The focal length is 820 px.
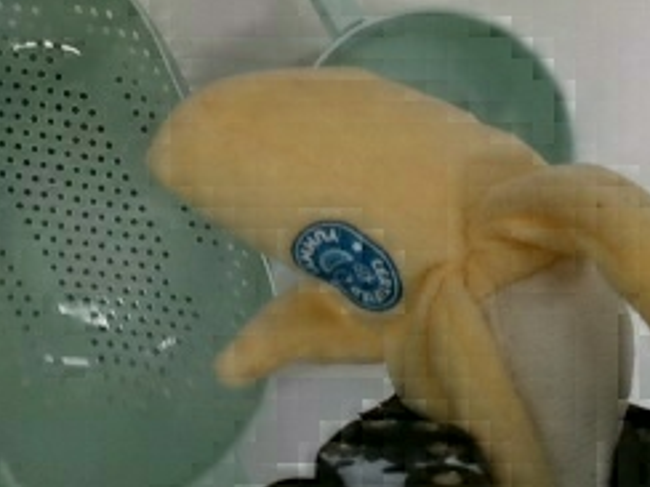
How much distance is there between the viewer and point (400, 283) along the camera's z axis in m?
0.159

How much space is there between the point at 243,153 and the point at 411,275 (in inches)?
1.67

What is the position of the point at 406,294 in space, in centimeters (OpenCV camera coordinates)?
(1.6, 1.0, 16.0)

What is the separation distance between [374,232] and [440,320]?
0.071ft

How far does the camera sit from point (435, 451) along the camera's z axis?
4.90 inches

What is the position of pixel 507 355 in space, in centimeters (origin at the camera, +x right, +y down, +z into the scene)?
(3.3, 2.1, 14.9)

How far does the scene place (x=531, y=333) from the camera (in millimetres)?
150

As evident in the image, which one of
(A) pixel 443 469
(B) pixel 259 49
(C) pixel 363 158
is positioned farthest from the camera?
(B) pixel 259 49

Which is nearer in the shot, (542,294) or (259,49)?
(542,294)

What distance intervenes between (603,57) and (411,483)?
14.29 inches

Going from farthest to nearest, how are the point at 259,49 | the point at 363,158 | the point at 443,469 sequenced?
1. the point at 259,49
2. the point at 363,158
3. the point at 443,469

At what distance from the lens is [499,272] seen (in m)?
0.152

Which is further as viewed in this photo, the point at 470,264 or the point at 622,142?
the point at 622,142

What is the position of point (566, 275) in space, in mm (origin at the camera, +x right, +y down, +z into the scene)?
(45, 6, 153)

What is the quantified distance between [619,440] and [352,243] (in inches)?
2.39

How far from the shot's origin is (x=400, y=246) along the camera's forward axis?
6.21 inches

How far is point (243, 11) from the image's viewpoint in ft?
1.367

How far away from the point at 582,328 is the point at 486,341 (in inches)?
0.74

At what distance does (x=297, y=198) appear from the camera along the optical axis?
0.537 ft

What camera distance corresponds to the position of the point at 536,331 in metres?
0.150

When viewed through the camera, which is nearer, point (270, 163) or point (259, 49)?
point (270, 163)

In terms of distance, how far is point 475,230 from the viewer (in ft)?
0.510

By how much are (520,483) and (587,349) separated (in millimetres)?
29
